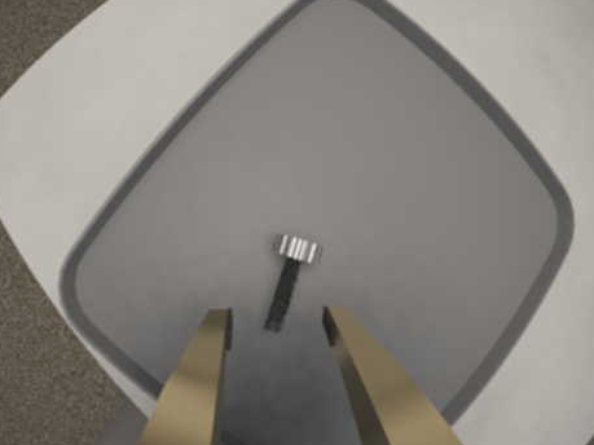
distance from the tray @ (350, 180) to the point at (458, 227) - 73mm
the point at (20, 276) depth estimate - 698mm
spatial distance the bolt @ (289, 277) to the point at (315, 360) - 54mm
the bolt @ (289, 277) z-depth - 164mm
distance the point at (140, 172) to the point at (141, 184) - 9mm
